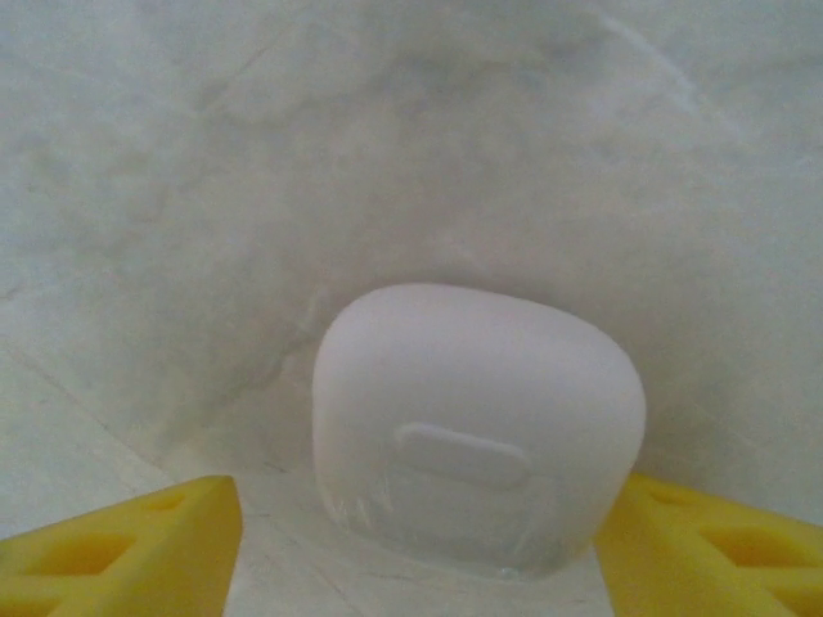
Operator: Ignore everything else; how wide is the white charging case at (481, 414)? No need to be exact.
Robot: It measures about 5 cm.
